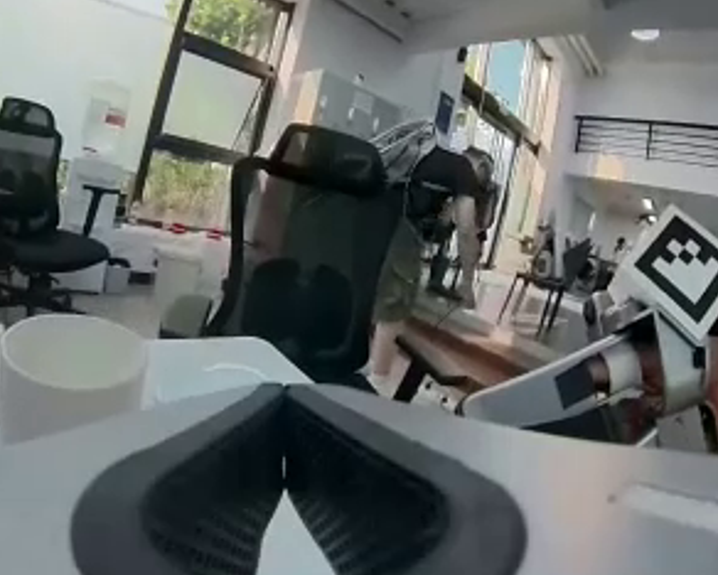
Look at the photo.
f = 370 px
lens-to-white mug at [70, 374] distance: 0.5 ft
lens-to-pixel [256, 30] distance: 8.4 ft
depth order pixel [453, 121] vs pixel [497, 138] - farther: pixel [497, 138]
true distance the white mug at [70, 374] to pixel [242, 104]: 10.2 ft
pixel [438, 330] range from camera: 9.2 ft
3D dist pixel [438, 330] to pixel [497, 138]: 11.5 ft
how much farther pixel [242, 104] is than pixel [50, 340]: 8.4 ft
